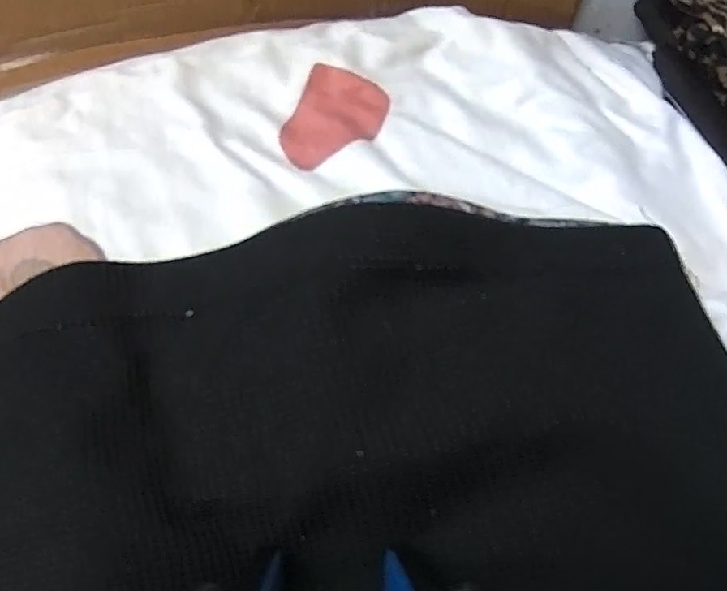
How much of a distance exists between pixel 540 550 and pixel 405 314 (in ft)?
0.256

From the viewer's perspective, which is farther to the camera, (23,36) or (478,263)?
(23,36)

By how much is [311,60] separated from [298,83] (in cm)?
2.3

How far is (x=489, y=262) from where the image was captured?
195 mm

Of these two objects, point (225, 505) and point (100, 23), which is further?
point (100, 23)

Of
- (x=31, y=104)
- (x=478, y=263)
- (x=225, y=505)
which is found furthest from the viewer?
(x=31, y=104)

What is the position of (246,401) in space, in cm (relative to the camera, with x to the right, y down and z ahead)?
(-3.2, 2.9, 16.1)

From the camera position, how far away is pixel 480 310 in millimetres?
183

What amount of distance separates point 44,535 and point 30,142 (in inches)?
8.42

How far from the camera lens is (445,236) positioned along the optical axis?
0.197m

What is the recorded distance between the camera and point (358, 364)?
0.552 feet

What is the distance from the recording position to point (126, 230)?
0.232m

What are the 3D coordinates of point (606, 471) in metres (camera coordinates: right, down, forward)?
(0.070, 0.047, 0.156)

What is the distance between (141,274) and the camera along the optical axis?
0.611 feet

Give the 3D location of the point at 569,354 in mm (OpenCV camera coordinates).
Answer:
(63, 16, 177)

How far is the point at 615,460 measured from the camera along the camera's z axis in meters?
0.158

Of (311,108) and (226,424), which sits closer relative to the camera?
(226,424)

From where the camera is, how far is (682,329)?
0.193m

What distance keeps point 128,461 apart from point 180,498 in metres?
0.018

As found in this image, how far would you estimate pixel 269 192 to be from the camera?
251 millimetres

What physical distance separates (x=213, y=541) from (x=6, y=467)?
65mm

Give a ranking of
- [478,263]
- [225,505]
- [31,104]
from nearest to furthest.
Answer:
[225,505]
[478,263]
[31,104]

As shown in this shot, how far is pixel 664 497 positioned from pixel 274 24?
36.1cm
